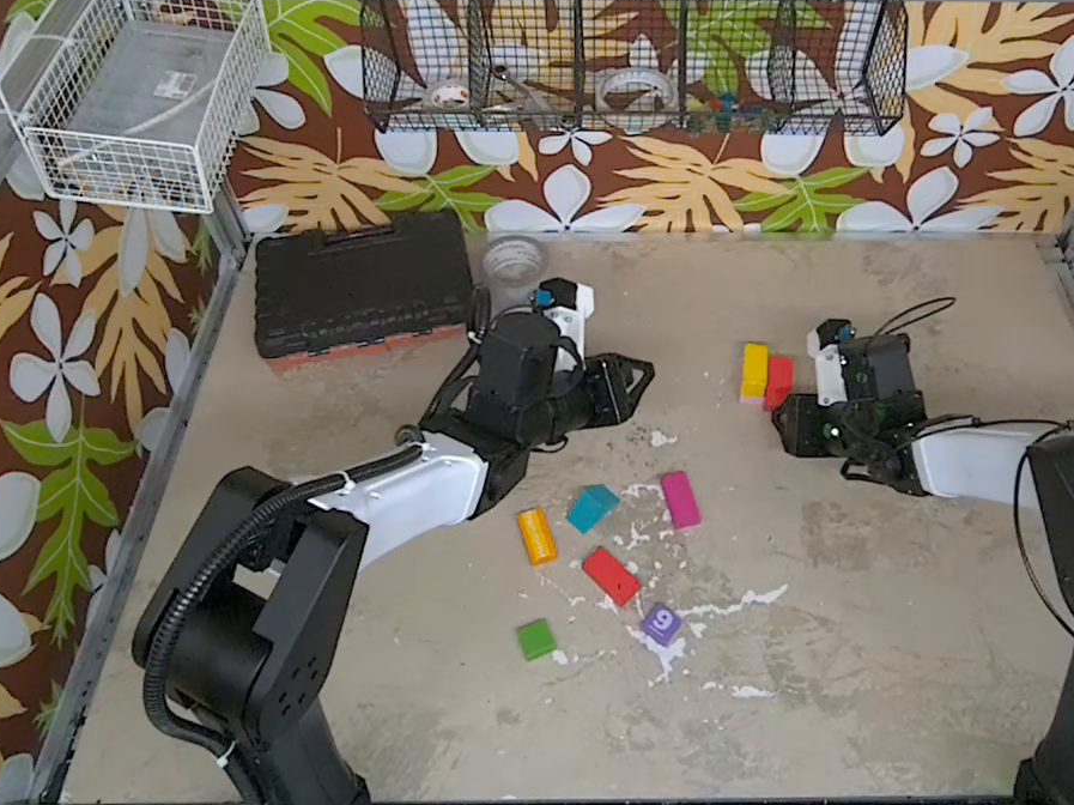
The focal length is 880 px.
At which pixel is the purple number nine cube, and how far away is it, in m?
(663, 624), 0.876 m
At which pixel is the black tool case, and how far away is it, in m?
(347, 288), 1.120 m
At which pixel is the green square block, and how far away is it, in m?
(535, 637), 0.885 m
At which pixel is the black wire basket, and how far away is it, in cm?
(483, 32), 98.5 cm
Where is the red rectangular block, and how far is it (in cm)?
(599, 566), 93.1 cm
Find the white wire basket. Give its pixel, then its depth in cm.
(133, 89), 87.3 cm
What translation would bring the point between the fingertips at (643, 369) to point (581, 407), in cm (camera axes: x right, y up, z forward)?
-6.1, -3.1, -10.0
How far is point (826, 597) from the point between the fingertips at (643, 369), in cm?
30.2
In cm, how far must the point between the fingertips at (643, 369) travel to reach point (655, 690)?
31.4
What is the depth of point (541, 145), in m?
1.156
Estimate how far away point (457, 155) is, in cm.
115.7
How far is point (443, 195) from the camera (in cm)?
121.9
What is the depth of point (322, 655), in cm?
50.0
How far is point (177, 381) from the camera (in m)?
1.126
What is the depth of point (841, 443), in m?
0.888
